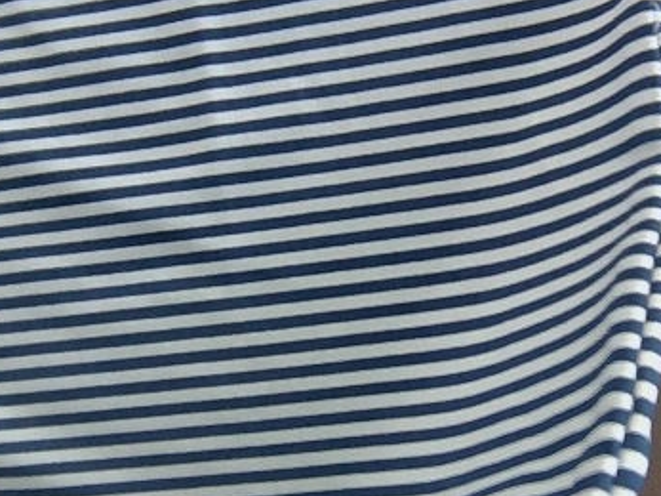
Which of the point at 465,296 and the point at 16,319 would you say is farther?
the point at 16,319

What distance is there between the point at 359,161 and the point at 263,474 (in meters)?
0.080

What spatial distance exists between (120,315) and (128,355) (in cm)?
1.0

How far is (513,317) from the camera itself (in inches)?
8.03

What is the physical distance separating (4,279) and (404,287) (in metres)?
0.104

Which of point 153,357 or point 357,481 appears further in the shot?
point 153,357

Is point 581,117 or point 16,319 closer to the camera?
point 581,117

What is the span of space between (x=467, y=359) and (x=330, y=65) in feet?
0.270

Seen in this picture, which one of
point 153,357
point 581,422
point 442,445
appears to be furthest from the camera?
point 153,357

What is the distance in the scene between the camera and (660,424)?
20.2 centimetres

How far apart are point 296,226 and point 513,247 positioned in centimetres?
5.4

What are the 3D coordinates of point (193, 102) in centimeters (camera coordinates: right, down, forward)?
(-3.5, -3.7, 23.3)

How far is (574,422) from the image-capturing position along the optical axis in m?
0.181

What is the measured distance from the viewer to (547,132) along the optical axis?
0.698 ft

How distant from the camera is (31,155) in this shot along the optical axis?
23.9cm

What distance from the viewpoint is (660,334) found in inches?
7.09

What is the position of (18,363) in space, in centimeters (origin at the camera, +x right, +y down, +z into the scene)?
(-7.9, 3.0, 23.3)

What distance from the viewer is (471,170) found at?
0.708ft

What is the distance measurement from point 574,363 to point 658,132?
58mm

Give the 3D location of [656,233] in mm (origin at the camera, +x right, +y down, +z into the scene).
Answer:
(72, -3, 189)

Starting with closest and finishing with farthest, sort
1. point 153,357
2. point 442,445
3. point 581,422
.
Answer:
point 581,422 → point 442,445 → point 153,357

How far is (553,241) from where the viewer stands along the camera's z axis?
0.677ft

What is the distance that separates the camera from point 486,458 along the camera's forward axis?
19.3 cm
